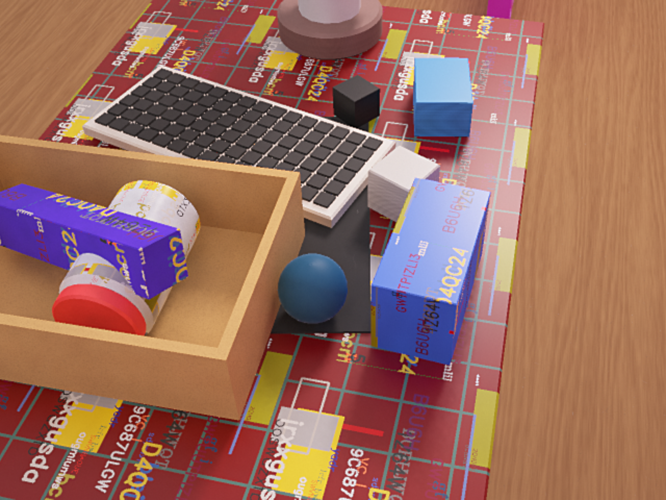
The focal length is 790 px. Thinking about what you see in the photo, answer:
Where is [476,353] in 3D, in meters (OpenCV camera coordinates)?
(0.115, 0.083, 0.630)

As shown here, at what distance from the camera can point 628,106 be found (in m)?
1.934

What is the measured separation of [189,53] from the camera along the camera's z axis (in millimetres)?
955

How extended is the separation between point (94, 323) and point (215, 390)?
0.366 ft

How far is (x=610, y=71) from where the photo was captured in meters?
2.044

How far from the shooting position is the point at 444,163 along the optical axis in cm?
79.7

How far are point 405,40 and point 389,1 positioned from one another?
1.453 metres

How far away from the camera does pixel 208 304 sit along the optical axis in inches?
26.35

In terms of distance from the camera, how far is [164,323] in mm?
657

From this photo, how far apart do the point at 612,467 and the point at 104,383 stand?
37.10 inches

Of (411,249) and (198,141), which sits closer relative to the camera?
(411,249)

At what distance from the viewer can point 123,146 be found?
2.690 feet

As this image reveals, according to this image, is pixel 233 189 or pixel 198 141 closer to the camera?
pixel 233 189

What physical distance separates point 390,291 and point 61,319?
0.824 ft

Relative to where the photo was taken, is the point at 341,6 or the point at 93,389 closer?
the point at 93,389

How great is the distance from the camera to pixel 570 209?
1683mm

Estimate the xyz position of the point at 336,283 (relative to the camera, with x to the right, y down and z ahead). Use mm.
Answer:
(3, 27, 624)
